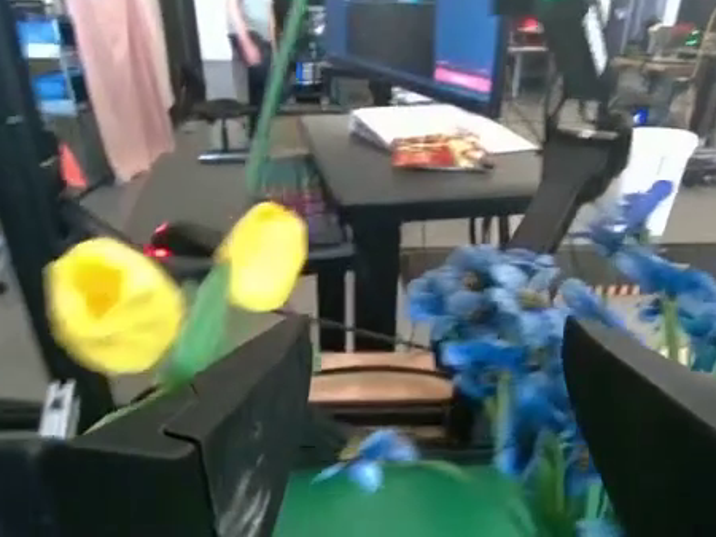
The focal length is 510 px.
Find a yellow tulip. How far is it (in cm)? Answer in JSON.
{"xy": [115, 298], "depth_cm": 13.7}
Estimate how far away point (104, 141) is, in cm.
327.0
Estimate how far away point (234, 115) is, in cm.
338.2
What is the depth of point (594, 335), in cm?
9.3
